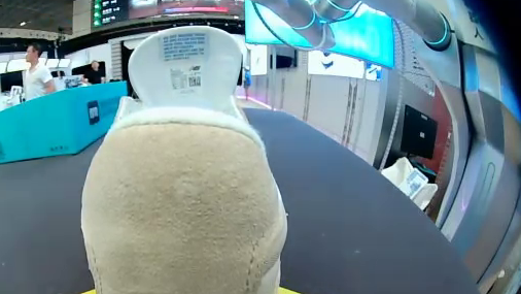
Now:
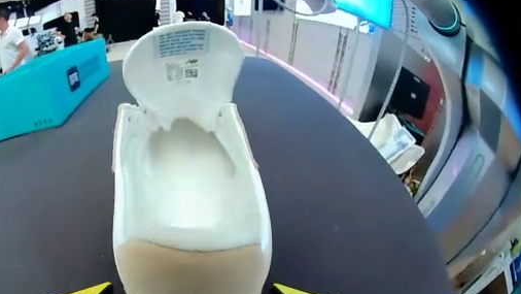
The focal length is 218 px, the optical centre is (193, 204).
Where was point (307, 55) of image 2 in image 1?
[320, 111]
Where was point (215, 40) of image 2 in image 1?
[215, 43]
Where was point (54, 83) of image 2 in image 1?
[73, 111]
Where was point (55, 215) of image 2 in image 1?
[52, 225]
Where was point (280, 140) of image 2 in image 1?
[293, 174]
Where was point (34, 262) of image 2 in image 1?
[19, 265]
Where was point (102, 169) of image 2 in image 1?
hidden
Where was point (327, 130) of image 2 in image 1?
[341, 166]
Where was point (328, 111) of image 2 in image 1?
[341, 151]
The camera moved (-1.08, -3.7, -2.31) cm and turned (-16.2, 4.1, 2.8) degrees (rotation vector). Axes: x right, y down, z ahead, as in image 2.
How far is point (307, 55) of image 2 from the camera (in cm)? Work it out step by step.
In image 1: (320, 111)
Lens distortion: too large to triangulate
Depth ≈ 314.2 cm
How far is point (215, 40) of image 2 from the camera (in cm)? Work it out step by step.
In image 1: (215, 43)
Lens distortion: too large to triangulate
Depth ≈ 10.4 cm
